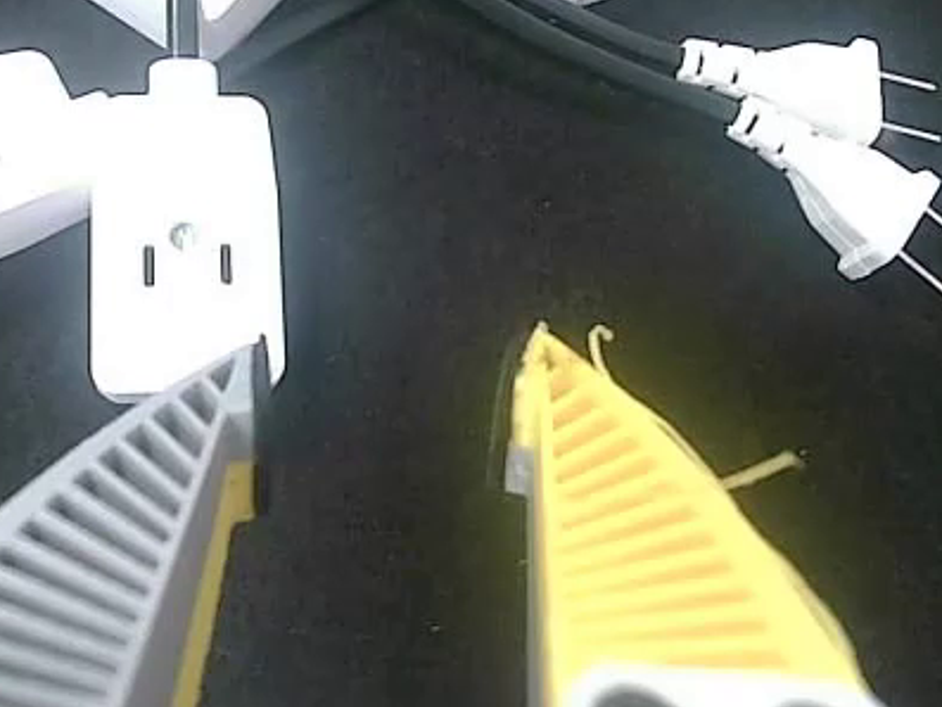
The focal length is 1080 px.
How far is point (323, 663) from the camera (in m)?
0.166
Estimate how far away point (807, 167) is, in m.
0.203
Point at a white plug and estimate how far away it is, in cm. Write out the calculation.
Pixel: (188, 290)
Edges: (91, 228), (278, 228)
Apparent size = 278 - 91 = 187 px
Real size ≈ 2.9 cm
Distance = focal length * real size / apparent size = 1080 * 2.9 / 187 = 16.7 cm
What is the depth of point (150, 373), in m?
0.161
